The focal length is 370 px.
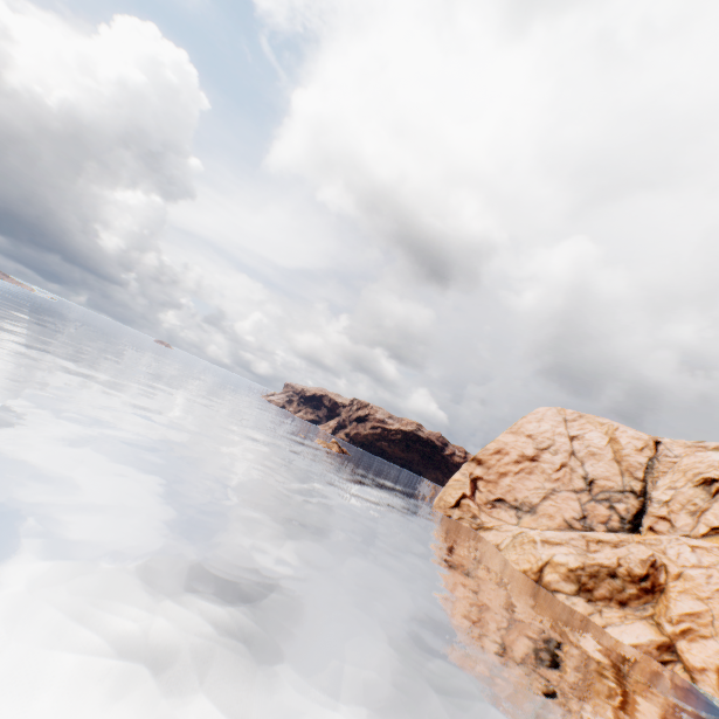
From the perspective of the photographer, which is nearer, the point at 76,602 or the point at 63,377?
the point at 76,602

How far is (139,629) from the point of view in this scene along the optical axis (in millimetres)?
11047

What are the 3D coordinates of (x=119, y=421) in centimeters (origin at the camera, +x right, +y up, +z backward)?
(-2017, -531, -3150)

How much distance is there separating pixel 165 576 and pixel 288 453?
3981 cm

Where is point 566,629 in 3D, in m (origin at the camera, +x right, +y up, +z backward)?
(15.97, -20.91, -28.99)

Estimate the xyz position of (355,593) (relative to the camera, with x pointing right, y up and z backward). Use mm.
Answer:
(-179, -12203, -19498)

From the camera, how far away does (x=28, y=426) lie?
22181 mm

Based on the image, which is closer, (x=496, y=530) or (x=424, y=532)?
(x=424, y=532)

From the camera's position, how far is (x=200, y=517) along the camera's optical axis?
20203 millimetres

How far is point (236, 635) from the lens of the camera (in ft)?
41.3

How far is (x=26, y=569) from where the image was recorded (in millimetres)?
11362

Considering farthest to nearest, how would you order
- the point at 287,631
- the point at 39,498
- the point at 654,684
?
the point at 654,684
the point at 39,498
the point at 287,631

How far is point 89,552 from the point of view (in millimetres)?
13373

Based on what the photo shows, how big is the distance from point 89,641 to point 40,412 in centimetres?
2136

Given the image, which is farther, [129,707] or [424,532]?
[424,532]

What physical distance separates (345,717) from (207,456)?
82.9 feet

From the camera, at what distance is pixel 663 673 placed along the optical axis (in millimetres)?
28904

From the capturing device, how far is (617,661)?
27198 millimetres

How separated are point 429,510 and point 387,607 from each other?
41.7m

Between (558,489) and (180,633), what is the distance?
6816cm

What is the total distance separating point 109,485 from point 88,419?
40.0 feet

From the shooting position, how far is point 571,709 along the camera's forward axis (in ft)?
57.3

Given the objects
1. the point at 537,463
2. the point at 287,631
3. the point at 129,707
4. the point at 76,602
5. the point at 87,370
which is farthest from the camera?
the point at 537,463
